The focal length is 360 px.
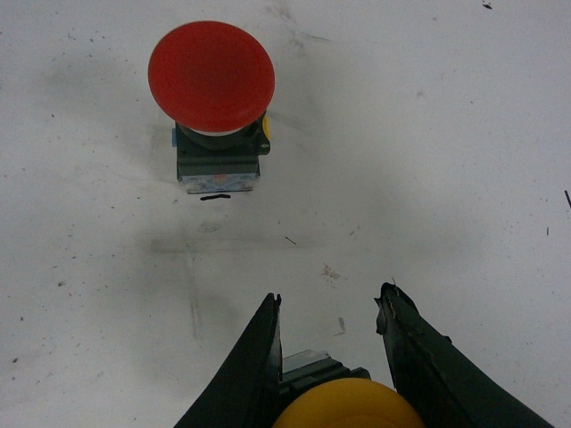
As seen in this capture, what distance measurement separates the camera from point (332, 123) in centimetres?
19.5

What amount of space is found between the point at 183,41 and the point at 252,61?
2.2 cm

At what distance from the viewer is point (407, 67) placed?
0.213 meters

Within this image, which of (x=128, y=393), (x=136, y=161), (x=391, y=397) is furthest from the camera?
(x=136, y=161)

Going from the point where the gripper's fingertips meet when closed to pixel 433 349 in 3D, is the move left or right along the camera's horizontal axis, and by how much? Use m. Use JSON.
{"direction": "right", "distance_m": 0.023}

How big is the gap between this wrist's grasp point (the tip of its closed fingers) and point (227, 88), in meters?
0.068

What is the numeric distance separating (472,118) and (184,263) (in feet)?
0.607

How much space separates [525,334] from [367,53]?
179 millimetres

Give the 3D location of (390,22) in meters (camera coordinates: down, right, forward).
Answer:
(-0.122, 0.065, 0.220)

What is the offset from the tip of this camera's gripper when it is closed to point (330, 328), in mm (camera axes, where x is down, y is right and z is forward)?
(29, 13, 66)

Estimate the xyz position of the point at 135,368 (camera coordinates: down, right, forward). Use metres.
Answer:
(0.064, -0.064, 0.149)

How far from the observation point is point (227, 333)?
159 millimetres

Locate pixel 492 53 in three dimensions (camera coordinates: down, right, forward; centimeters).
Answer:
(-10.7, 13.4, 22.8)

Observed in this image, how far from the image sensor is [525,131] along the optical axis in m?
0.217

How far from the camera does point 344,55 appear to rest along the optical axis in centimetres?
20.7

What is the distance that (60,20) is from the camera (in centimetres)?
18.4

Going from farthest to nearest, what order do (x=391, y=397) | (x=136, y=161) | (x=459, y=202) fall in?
(x=459, y=202) > (x=136, y=161) > (x=391, y=397)

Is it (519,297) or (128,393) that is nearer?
(128,393)

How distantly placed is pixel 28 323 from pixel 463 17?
29.8 cm

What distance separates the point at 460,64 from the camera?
22.1cm

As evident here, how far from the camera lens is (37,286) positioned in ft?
0.496

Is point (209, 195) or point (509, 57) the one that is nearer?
point (209, 195)

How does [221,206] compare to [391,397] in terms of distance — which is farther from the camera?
[221,206]

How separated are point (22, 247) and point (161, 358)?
0.078 m

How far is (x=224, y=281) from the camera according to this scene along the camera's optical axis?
0.164m

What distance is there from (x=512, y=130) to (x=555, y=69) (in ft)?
0.211

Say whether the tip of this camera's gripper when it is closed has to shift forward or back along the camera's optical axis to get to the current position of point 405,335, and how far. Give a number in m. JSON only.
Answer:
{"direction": "back", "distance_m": 0.020}
